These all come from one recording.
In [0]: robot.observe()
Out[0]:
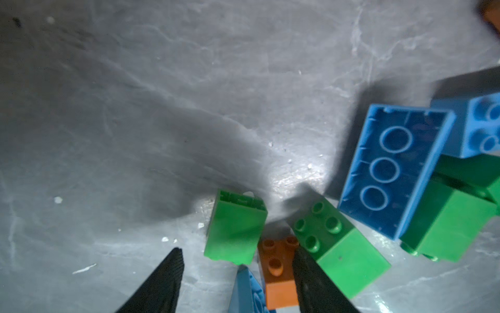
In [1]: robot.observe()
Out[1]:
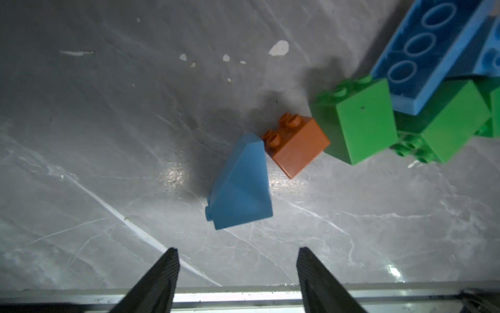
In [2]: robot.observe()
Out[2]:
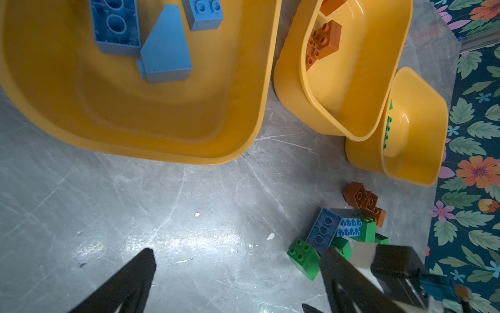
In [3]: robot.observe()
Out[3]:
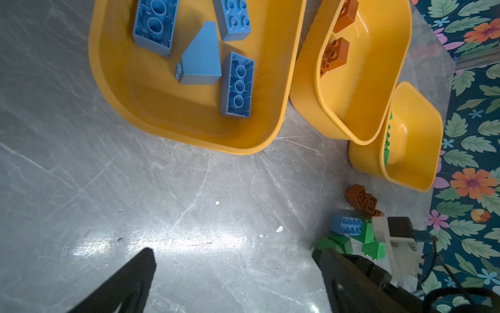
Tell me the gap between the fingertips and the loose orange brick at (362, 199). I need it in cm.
Something like 35.4 centimetres.
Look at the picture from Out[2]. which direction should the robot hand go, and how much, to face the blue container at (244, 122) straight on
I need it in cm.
It needs 0.5 centimetres to the right and 4.1 centimetres up.
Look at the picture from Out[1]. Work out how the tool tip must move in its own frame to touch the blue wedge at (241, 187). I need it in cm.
Move the gripper 0.1 centimetres to the right, 2.7 centimetres up and 2.5 centimetres forward.
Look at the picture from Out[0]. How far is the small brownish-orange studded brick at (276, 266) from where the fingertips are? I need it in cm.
Around 2.7 centimetres to the small brownish-orange studded brick at (276, 266).
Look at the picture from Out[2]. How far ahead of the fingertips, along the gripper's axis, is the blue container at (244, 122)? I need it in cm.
10.5 centimetres or so.
